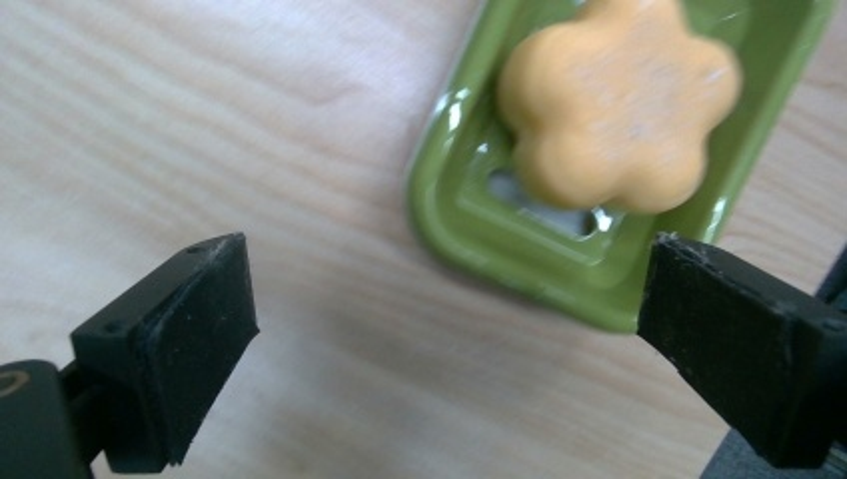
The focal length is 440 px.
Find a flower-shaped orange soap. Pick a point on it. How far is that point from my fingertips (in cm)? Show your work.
Where the fingertips would meet: at (457, 264), depth ≈ 11.2 cm
Flower-shaped orange soap: at (620, 100), depth ≈ 11.5 cm
Forward = object depth − fingertip depth = 11.5 − 11.2 = 0.3 cm
Right of the fingertips ≈ 4.4 cm
Down from the fingertips ≈ -4.3 cm
Total distance = √(forward² + right² + down²) = √(0.3² + 4.4² + (-4.3)²) = 6.2 cm
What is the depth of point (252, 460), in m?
0.159
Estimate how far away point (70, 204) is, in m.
0.143
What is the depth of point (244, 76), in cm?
14.4
